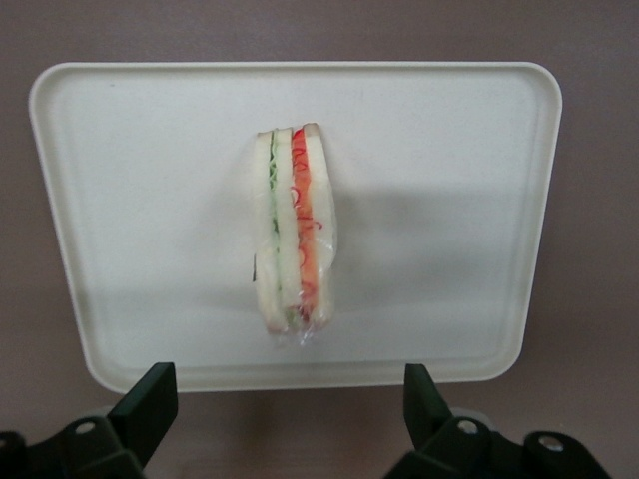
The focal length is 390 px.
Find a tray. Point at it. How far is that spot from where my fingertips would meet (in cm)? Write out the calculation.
Where the fingertips would meet: at (293, 368), depth ~ 16.3 cm
Tray: at (130, 200), depth ~ 29.7 cm
Forward = object depth - fingertip depth = 29.7 - 16.3 = 13.4 cm
Right of the fingertips ~ -13.6 cm
Down from the fingertips ~ -8.7 cm
Total distance = sqrt(forward**2 + right**2 + down**2) = sqrt(13.4**2 + (-13.6)**2 + (-8.7)**2) = 21.0 cm
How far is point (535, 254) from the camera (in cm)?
31.8
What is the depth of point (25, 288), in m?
0.317
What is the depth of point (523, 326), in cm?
34.0
